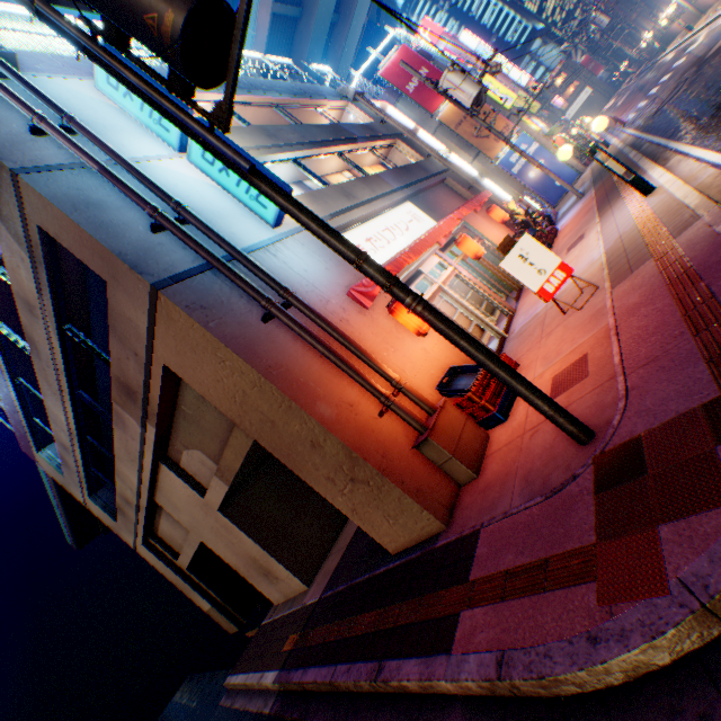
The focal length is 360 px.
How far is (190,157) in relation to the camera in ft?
26.4

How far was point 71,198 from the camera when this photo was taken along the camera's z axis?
595 cm

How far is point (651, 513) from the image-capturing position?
8.71ft

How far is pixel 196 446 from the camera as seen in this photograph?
914cm

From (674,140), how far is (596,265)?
20.1 feet

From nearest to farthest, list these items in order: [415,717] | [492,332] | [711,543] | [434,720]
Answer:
[711,543], [434,720], [415,717], [492,332]

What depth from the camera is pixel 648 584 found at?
233cm

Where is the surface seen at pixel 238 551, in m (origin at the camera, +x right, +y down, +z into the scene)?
(-3.72, 5.81, 10.97)

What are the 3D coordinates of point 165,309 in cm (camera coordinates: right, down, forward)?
(-313, -82, 577)

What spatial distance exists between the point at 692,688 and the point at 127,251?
7617 mm

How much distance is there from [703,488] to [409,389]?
4080 millimetres

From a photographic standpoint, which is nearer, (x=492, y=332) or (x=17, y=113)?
(x=17, y=113)

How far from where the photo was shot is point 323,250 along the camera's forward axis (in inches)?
331

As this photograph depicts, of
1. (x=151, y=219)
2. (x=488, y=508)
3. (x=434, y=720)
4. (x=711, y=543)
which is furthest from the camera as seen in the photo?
(x=151, y=219)

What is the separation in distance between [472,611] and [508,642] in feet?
2.18

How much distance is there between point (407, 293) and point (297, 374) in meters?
2.56

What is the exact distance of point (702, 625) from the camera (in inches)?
80.2

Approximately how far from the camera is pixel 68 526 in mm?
61188

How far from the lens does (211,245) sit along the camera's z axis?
678 centimetres

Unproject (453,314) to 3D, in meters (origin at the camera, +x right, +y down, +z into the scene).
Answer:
(3.39, -1.67, 13.16)

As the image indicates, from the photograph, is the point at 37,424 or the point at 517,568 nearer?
the point at 517,568

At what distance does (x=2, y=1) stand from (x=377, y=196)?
20477 mm

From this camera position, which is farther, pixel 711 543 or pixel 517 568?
pixel 517 568
